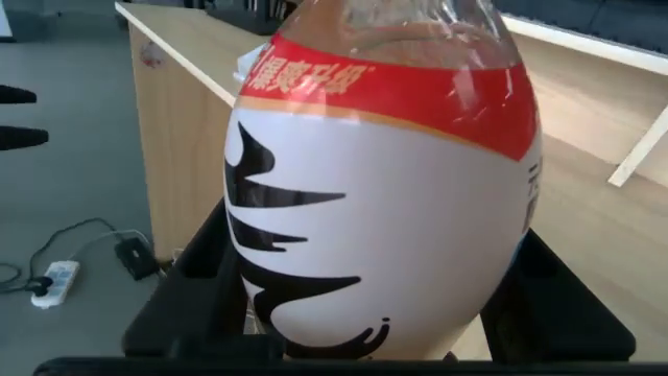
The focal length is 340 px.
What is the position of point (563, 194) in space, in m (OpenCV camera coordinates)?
(0.306, 0.009, 0.454)

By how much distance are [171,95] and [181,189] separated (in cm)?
40.9

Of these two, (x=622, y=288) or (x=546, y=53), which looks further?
(x=546, y=53)

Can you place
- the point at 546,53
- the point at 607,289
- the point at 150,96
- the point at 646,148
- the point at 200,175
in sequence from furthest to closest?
the point at 200,175
the point at 150,96
the point at 546,53
the point at 646,148
the point at 607,289

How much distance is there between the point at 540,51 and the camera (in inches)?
25.69

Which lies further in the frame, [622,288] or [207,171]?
[207,171]

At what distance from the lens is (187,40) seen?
2.502ft

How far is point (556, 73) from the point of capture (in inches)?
25.24

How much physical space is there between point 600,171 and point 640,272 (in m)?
0.24

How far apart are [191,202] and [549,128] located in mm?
1251

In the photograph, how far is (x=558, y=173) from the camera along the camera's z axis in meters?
0.50

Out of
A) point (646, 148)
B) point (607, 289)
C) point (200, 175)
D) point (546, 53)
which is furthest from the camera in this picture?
point (200, 175)

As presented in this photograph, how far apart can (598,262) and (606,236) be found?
2.36 inches

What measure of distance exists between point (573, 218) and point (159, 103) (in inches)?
44.27

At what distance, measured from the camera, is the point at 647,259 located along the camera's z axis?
368mm

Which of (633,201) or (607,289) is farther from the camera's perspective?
(633,201)

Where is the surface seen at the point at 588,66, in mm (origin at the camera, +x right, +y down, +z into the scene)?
(451, -216, 602)

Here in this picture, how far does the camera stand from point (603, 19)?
1.79 metres

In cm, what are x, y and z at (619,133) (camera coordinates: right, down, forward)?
(50.0, -9.6, 59.5)

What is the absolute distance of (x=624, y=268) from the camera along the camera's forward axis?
1.145 ft

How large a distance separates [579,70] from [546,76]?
0.06 metres

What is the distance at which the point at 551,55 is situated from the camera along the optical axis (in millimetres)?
640

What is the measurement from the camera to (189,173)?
4.328ft
